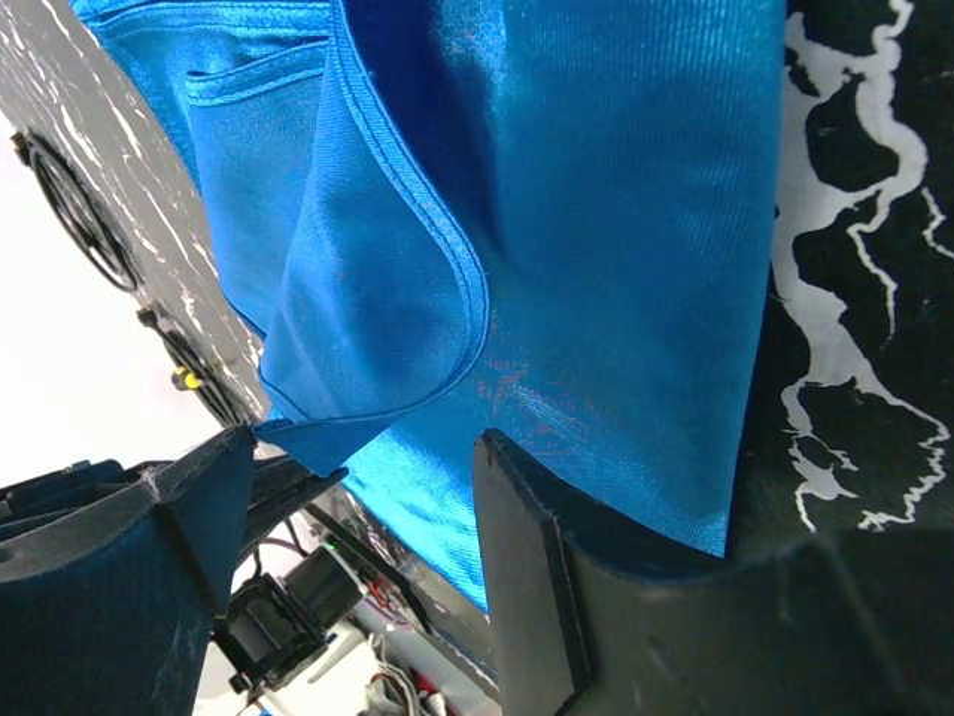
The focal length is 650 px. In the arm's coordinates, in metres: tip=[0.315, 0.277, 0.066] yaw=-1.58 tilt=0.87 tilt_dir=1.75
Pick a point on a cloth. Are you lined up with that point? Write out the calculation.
Cloth: at (485, 164)
Spot straight below the gripper: (471, 351)
Error right in the image ~ -0.007 m (measured parallel to the ground, though from here the point appears right of the landing spot)
Error up in the image ~ 0.055 m
Image right, in the arm's axes = (cos(yaw), sin(yaw)) = (cos(-1.58), sin(-1.58)) = (-0.009, -1.000)
Image up, in the arm's axes = (-sin(yaw), cos(yaw)) = (1.000, -0.009)
Move = error right * image right + error up * image up = -0.007 * (-0.009, -1.000) + 0.055 * (1.000, -0.009) = (0.055, 0.007) m
New position = tip + move = (0.315, 0.277) + (0.055, 0.007) = (0.370, 0.284) m
Distance to move = sqrt(0.055**2 + 0.007**2) = 0.055 m
Lined up (within 0.02 m)? 0.055 >= 0.02, so no
